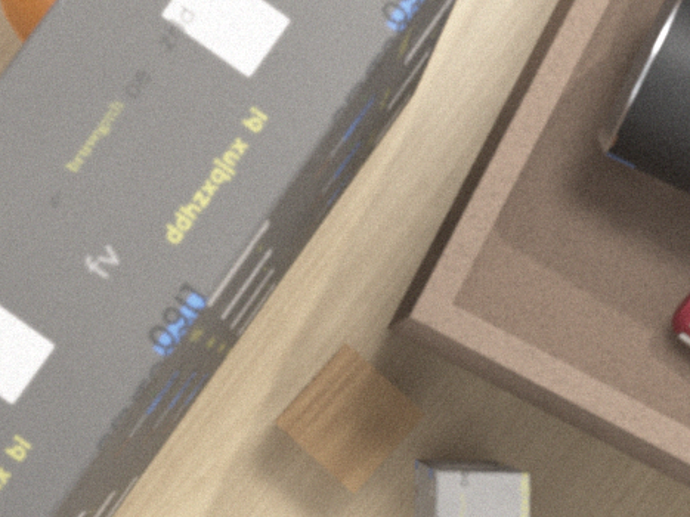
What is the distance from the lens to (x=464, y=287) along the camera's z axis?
0.631m

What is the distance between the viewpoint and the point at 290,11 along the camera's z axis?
0.351 metres

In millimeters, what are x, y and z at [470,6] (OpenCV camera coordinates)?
(45, -90, 641)

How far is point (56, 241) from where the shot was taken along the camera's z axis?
0.347 m

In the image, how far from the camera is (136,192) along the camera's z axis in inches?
13.70

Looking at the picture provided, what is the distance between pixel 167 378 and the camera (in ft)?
1.297

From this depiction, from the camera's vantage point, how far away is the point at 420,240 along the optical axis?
634mm

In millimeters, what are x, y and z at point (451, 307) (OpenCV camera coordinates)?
(30, 14, 513)

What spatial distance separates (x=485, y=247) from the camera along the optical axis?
2.073 ft

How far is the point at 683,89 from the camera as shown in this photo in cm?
56.4

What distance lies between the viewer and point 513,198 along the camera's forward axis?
633mm
